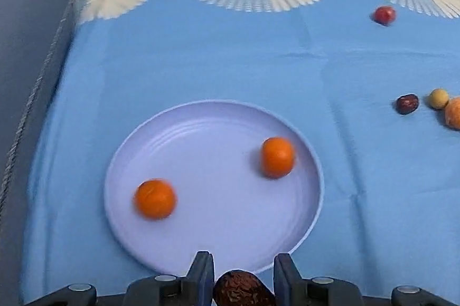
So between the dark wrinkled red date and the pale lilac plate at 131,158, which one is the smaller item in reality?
dark wrinkled red date
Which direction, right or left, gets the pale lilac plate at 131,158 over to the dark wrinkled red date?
right
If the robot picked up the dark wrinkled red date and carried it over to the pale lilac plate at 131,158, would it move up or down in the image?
up
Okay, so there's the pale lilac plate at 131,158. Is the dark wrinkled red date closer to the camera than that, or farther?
closer
